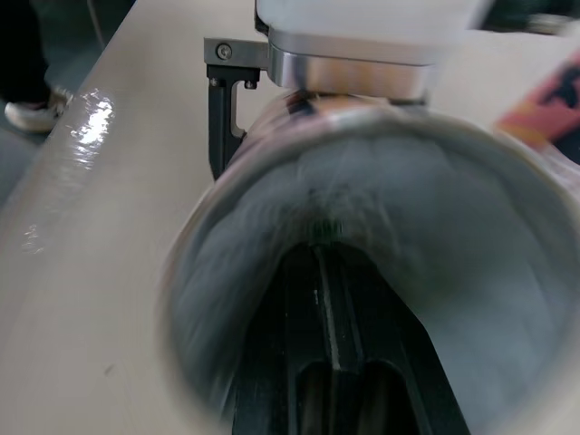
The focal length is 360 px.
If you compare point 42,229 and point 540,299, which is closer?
point 540,299

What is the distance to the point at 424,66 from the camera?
0.235ft

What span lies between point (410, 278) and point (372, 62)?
55 mm

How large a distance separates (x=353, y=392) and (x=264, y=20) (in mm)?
73

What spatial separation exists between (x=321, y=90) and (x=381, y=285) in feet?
0.142

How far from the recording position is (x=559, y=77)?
0.191 metres

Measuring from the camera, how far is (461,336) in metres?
0.083

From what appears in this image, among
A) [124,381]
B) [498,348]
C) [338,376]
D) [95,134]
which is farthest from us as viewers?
[95,134]

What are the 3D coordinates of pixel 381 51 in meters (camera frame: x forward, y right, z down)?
(0.070, 0.018, -0.034)

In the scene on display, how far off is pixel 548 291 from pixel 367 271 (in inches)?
1.42

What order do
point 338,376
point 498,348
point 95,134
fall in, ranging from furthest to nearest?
point 95,134, point 498,348, point 338,376

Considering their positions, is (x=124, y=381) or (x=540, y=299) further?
(x=124, y=381)

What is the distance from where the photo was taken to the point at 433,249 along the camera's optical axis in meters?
0.088

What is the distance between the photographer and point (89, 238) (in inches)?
6.81

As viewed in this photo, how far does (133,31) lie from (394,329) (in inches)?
10.06

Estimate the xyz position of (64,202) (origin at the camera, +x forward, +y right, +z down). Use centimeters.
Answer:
(17.8, -11.7, -0.9)

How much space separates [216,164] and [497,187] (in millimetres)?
115

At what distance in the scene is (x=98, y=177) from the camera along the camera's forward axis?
7.36 inches

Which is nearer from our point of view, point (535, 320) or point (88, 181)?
point (535, 320)

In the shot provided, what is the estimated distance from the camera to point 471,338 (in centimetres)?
8.1

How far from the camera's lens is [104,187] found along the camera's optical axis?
0.608 feet

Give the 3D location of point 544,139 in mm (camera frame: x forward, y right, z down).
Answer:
(199, 145, -47)

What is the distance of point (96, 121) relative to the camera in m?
0.200
